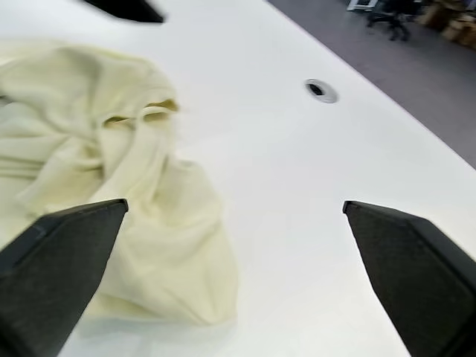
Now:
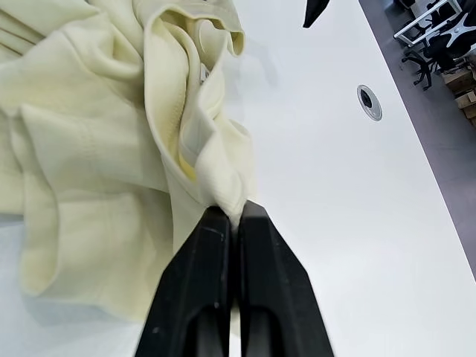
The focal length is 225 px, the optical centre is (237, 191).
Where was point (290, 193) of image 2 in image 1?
[264, 199]
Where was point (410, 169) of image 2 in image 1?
[386, 128]
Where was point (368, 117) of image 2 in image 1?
[323, 103]
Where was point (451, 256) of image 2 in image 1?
[469, 190]
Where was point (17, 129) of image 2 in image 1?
hidden
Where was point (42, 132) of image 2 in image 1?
hidden
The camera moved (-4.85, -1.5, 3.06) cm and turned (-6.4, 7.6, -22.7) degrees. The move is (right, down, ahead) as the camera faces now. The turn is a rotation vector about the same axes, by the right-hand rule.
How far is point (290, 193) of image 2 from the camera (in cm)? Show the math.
In image 1: (264, 199)
Lens distortion: small
With the camera's turn undone = (264, 199) rotated by (6.4, -7.6, 22.7) degrees = (235, 178)
Parallax in x = 235 − 290 = -55 px
Pixels from centre = 235 − 237 = -2 px
Depth = (focal length × move right − pixels from centre × move ahead) / parallax = (225 × (-4.85) − (-2) × 3.06) / (-55) = (-1091.25 − (-6.12)) / (-55) = -1085.13 / (-55) = 19.7 cm
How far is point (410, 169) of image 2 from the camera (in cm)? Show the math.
In image 1: (386, 128)
Lens distortion: small
With the camera's turn undone = (386, 128) rotated by (6.4, -7.6, 22.7) degrees = (366, 161)
Parallax in x = 366 − 410 = -44 px
Pixels from centre = 366 − 237 = 129 px
Depth = (focal length × move right − pixels from centre × move ahead) / parallax = (225 × (-4.85) − 129 × 3.06) / (-44) = (-1091.25 − 394.74) / (-44) = -1485.99 / (-44) = 33.8 cm
